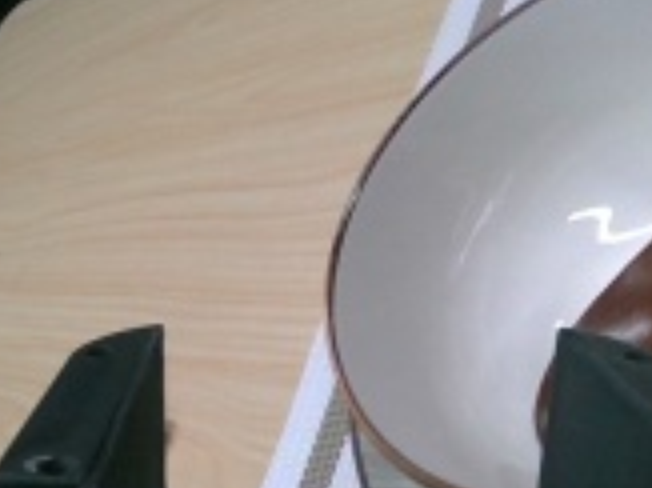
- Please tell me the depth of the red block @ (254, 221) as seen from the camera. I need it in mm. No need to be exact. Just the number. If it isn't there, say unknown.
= unknown
- Give the pixel coordinates of the white bowl. If it isn't there, say unknown.
= (626, 106)
- Depth estimate for the point at (246, 282), please. I need it in mm. No need to be exact. Just the number.
= 323
